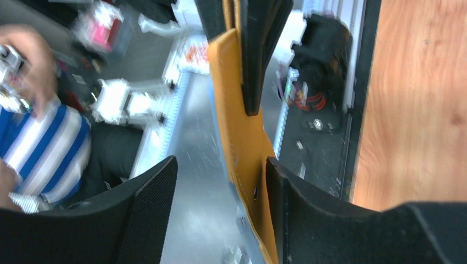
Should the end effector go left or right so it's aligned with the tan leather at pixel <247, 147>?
right

